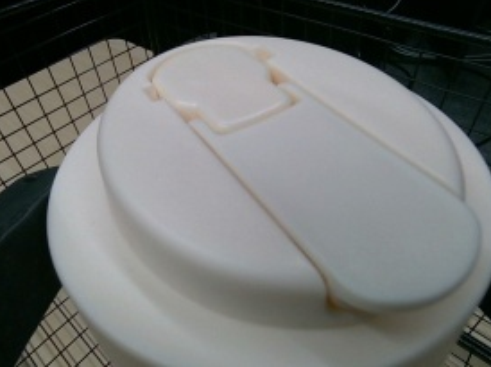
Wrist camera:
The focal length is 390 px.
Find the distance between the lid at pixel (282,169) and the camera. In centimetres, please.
6.2 cm
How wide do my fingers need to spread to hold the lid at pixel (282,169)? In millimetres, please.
58 mm
